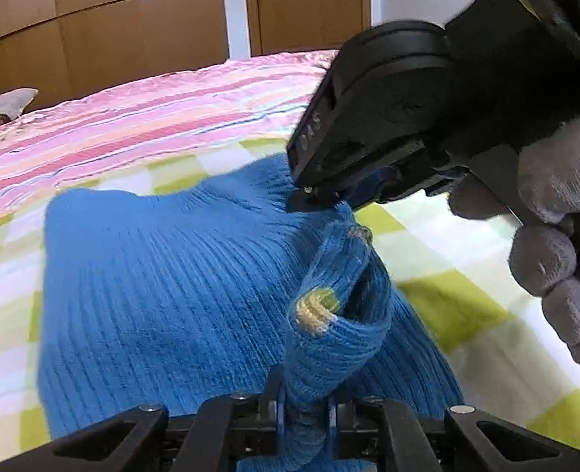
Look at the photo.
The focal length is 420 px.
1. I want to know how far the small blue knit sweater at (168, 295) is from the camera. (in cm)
18.0
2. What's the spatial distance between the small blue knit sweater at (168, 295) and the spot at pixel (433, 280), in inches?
6.2
